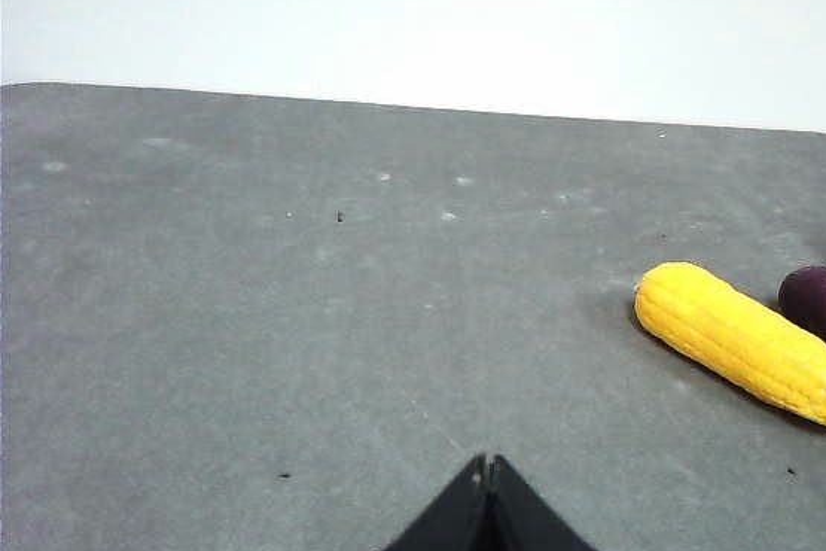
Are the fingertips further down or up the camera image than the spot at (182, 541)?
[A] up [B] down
A
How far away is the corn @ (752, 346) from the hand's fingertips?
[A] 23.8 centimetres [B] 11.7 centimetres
A
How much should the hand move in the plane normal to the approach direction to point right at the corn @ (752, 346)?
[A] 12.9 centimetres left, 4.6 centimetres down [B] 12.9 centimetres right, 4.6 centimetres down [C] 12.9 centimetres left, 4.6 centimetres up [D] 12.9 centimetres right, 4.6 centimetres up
B
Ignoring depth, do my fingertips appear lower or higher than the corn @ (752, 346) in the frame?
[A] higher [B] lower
B
